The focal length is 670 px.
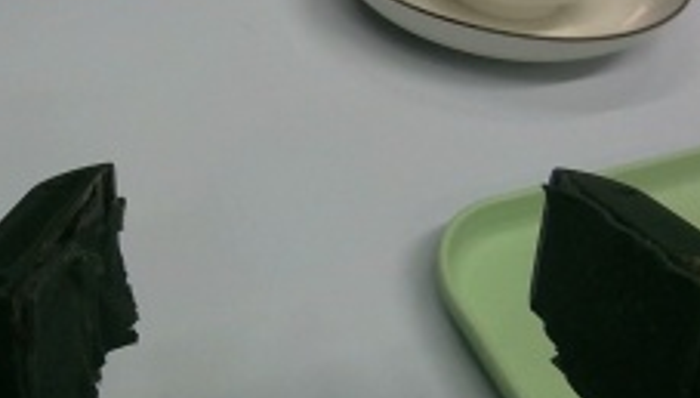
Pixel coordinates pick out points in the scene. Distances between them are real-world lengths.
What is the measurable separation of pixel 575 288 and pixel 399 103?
211 millimetres

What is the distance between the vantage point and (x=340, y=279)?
0.23m

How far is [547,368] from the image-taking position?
20.8cm

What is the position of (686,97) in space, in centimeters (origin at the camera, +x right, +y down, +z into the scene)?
(15.5, -4.8, 33.1)

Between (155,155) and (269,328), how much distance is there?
93 millimetres

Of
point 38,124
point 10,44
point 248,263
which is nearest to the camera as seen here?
point 248,263

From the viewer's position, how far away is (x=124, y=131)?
26.9 centimetres

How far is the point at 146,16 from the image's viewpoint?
333 millimetres

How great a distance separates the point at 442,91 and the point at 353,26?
66mm

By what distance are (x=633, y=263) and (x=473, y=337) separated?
12.2cm

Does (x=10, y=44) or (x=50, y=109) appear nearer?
(x=50, y=109)

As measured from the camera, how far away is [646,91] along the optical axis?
33.1cm

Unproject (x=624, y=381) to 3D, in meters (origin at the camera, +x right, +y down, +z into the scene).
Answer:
(0.034, 0.023, 0.089)

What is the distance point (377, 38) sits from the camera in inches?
13.40

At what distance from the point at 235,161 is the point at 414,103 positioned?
0.290 ft

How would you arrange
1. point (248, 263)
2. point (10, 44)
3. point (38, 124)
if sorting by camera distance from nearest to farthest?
point (248, 263) < point (38, 124) < point (10, 44)

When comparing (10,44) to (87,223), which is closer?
(87,223)

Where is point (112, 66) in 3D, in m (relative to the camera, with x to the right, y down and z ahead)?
(-0.111, -0.062, 0.300)

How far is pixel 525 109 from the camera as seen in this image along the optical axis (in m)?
0.31

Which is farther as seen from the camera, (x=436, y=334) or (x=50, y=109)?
(x=50, y=109)

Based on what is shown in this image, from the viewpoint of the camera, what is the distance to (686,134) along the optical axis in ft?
1.02

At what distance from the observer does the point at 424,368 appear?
0.21 metres

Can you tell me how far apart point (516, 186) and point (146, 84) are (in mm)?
164
